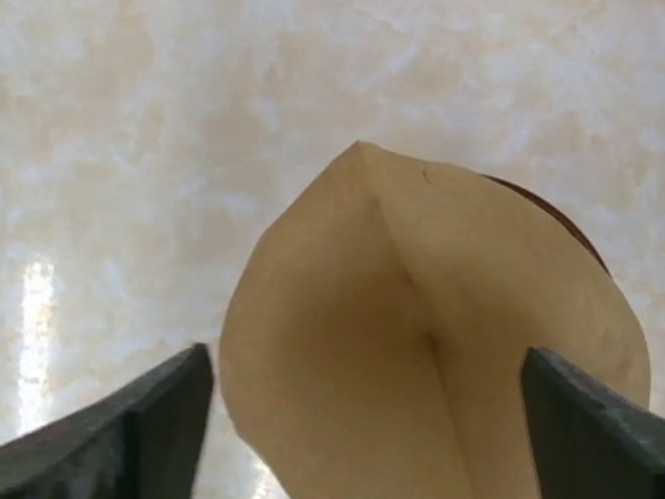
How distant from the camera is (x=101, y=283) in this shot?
425 millimetres

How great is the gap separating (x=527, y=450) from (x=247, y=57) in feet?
1.018

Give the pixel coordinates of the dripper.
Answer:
(566,218)

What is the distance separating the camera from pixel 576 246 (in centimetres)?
16.2

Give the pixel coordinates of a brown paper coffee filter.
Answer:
[436,396]

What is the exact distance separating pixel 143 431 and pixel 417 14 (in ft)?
1.138

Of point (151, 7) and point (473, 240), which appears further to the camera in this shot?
point (151, 7)

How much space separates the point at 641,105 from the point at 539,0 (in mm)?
86

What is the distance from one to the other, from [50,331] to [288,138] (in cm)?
19.1

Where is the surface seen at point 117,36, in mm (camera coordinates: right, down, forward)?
(-131, -130, 425)

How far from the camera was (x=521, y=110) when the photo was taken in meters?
0.391

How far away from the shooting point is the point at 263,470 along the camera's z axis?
0.410 meters

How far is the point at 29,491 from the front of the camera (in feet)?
0.247

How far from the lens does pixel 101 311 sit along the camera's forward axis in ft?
1.394

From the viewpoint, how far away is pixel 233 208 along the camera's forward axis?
41.4cm

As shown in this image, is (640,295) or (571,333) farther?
(640,295)

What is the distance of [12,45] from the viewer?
434 millimetres

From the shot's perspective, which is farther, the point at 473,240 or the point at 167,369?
the point at 473,240

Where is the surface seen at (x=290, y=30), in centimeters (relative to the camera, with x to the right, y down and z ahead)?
(-2.4, -13.1, 41.0)
